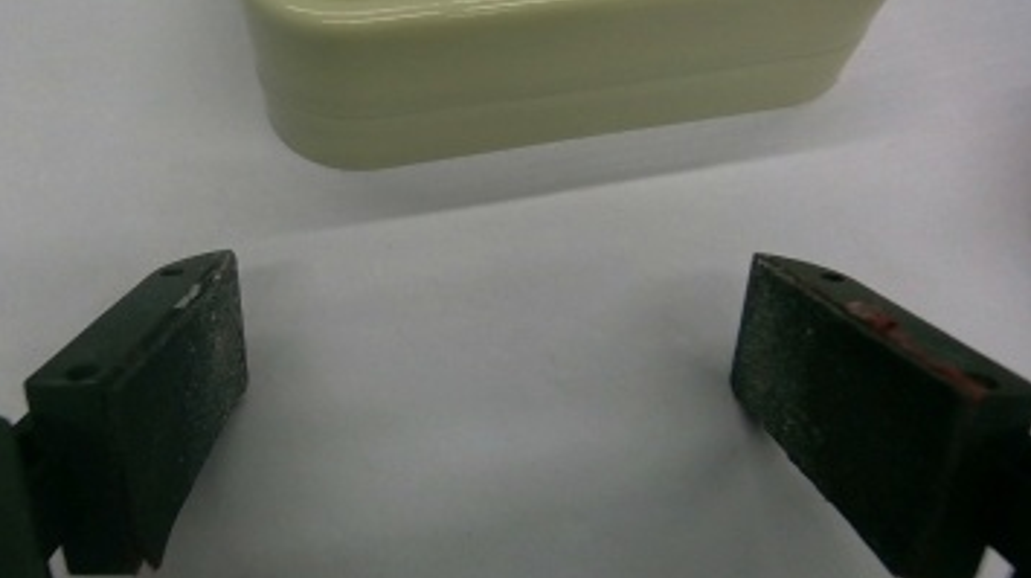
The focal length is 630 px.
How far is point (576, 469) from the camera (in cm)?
9.4
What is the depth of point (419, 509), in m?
0.091
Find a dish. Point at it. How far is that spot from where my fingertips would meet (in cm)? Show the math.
Where the fingertips would meet: pixel (484, 289), depth ≈ 11.2 cm
Dish: pixel (567, 36), depth ≈ 10.3 cm
Ahead = object depth - fingertip depth = 10.3 - 11.2 = -0.9 cm
Right of the fingertips ≈ 1.3 cm
Down from the fingertips ≈ -4.2 cm
Straight-line distance = √(ahead² + right² + down²) = √((-0.9)² + 1.3² + (-4.2)²) = 4.5 cm
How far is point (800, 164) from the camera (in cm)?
12.1
